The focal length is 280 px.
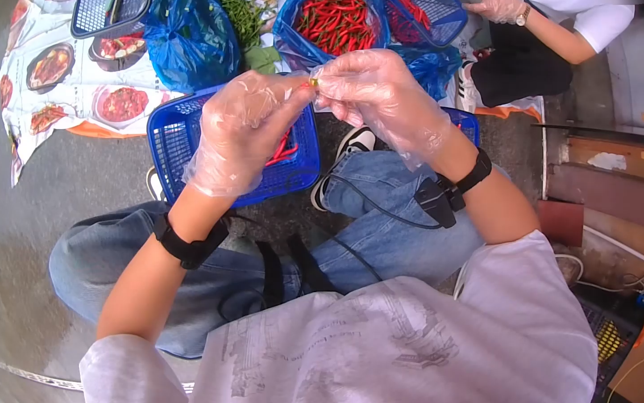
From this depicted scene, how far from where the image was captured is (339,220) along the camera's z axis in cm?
82.4

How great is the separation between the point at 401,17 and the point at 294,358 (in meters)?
0.924

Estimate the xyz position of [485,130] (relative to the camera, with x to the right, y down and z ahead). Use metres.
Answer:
(0.676, -0.282, 0.960)

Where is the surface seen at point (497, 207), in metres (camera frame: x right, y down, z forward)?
(0.229, 0.011, 0.307)

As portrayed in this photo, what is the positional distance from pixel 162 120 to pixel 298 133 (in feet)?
1.061

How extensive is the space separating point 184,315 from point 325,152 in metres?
0.569

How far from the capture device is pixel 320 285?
45.0 cm

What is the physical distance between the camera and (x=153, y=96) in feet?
1.963

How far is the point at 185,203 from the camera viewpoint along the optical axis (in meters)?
0.253

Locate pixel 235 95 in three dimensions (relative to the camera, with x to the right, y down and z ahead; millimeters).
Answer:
(-73, -88, 211)

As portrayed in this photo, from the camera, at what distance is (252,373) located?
212 millimetres

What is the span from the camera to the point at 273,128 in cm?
24.5

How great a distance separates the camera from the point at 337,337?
10.14 inches

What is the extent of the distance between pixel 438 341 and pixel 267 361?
170 millimetres

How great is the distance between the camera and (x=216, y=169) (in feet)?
0.774

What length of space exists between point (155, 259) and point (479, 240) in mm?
444

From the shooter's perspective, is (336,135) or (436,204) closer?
(436,204)

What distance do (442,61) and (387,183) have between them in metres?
0.483

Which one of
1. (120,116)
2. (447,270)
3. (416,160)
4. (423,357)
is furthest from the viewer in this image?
(120,116)

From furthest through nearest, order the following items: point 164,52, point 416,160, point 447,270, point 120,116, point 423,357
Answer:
point 120,116
point 164,52
point 447,270
point 416,160
point 423,357

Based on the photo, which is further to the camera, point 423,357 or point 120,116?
point 120,116

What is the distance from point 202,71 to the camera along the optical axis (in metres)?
0.540

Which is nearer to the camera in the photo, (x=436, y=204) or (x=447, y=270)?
(x=436, y=204)
